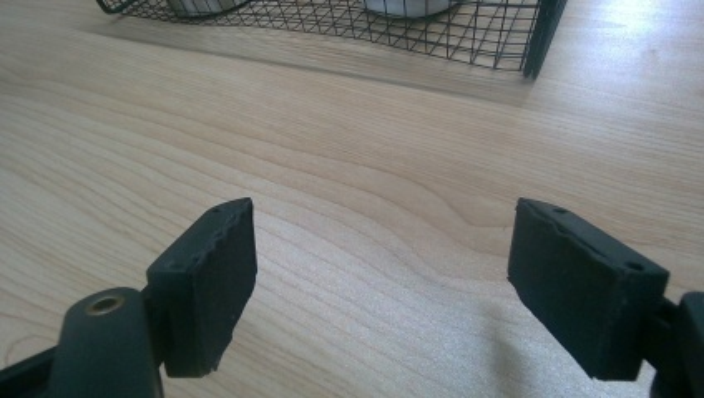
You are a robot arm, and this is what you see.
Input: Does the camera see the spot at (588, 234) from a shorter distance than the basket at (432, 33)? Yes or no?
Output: Yes.
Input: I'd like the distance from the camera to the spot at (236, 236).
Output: 8.3 centimeters.
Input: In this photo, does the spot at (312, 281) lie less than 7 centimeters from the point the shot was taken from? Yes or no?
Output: No.
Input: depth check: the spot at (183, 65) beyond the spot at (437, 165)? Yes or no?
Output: Yes.
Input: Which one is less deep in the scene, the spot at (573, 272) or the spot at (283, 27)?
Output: The spot at (573, 272).
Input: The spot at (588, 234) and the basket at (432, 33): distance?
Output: 19.2 centimeters.
